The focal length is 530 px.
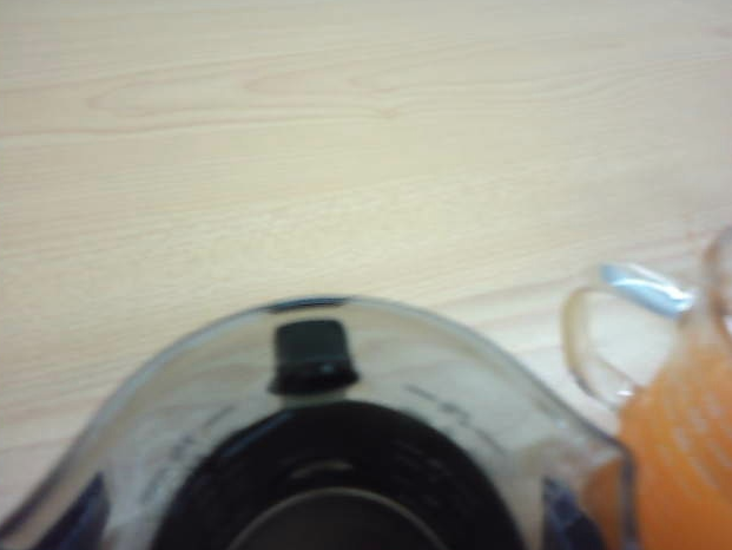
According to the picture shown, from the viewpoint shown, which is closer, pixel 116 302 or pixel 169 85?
pixel 116 302

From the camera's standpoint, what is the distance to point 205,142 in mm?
210

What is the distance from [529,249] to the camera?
0.177 meters

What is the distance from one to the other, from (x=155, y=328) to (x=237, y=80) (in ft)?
0.485

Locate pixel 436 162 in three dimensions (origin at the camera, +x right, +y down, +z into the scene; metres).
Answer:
(0.028, -0.044, 0.211)

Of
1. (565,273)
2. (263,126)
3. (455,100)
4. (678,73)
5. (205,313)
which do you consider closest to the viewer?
(205,313)

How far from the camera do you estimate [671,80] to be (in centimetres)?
28.2

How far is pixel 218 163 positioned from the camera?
0.657 ft

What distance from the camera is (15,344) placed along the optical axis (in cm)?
13.7

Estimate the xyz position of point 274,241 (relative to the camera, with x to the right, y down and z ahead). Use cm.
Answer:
(-2.9, -1.1, 17.2)

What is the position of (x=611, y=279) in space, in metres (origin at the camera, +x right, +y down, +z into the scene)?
(0.078, 0.001, 0.169)

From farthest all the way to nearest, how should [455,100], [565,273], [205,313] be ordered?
1. [455,100]
2. [565,273]
3. [205,313]

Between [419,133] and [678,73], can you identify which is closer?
[419,133]

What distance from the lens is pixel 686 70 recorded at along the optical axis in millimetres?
293

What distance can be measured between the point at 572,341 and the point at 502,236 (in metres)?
0.046

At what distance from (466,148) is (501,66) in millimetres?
88

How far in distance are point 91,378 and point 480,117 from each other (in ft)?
0.610

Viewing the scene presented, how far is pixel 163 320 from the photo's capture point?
0.478ft

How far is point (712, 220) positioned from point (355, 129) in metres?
0.141

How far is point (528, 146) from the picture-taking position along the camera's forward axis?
0.224 metres

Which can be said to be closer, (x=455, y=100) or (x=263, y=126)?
(x=263, y=126)

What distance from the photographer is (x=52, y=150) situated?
0.653ft

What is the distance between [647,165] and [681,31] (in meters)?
0.182
